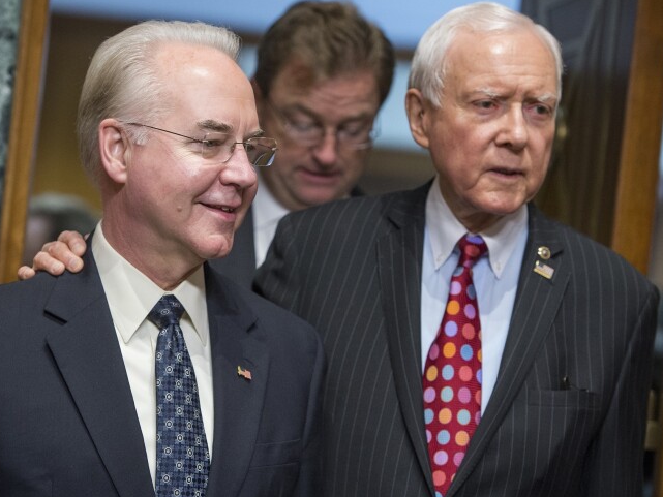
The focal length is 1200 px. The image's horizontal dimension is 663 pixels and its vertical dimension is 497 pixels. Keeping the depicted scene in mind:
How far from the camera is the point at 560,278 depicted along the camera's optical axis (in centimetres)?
264

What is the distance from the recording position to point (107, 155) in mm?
2161

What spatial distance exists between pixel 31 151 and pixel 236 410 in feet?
3.83

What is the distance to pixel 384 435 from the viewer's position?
2.49 meters

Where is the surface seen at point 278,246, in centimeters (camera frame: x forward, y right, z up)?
(279, -12, 0)

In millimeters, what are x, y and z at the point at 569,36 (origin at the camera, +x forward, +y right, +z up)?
(4147, 813, 725)

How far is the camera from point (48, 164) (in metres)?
5.84

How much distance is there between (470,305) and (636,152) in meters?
0.98

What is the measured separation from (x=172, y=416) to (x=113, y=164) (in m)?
0.47

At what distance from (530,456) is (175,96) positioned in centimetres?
103

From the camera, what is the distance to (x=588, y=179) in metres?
3.88

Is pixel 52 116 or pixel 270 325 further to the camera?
pixel 52 116

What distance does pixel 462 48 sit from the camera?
263 centimetres

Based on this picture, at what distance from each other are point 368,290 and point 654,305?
632 mm

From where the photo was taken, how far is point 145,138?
212 cm

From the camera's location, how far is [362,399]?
2.54m

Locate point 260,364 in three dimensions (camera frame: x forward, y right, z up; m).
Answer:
(2.25, -0.13, -0.22)

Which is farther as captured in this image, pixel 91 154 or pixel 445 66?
pixel 445 66

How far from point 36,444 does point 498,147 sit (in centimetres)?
117

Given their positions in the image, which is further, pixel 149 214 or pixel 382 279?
pixel 382 279

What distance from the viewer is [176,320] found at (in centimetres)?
218

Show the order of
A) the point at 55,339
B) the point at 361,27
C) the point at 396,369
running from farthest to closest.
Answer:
the point at 361,27, the point at 396,369, the point at 55,339

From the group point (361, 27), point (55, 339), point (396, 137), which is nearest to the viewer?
point (55, 339)
